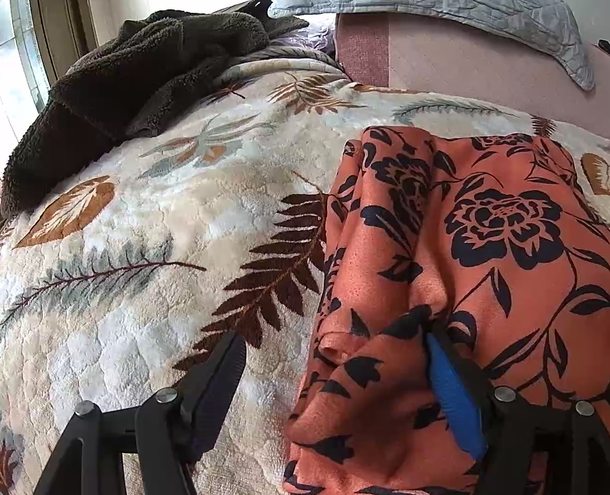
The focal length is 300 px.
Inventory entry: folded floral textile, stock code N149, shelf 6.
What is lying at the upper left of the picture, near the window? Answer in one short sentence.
It is a bunched-up, dark, fuzzy cloth.

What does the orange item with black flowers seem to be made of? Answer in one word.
Fabric

Is the cream leaf-print blanket at 135,237 nearer the camera than the spot at 479,61, or is it the reverse?
The cream leaf-print blanket.

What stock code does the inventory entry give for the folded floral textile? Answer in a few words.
Stock code N149

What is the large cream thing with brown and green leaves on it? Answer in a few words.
A leaf-patterned bed cover

